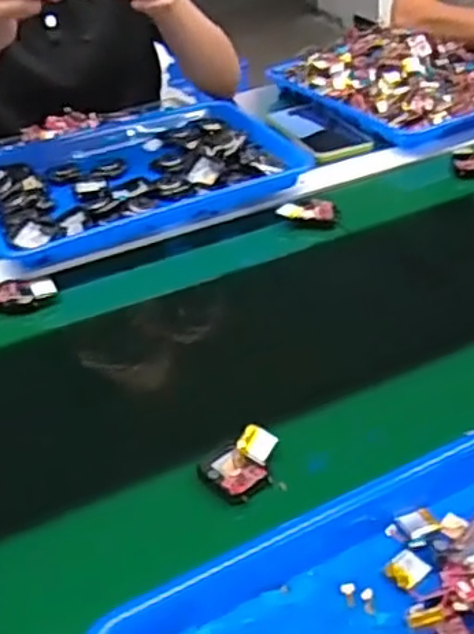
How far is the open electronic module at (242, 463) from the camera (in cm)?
50.9
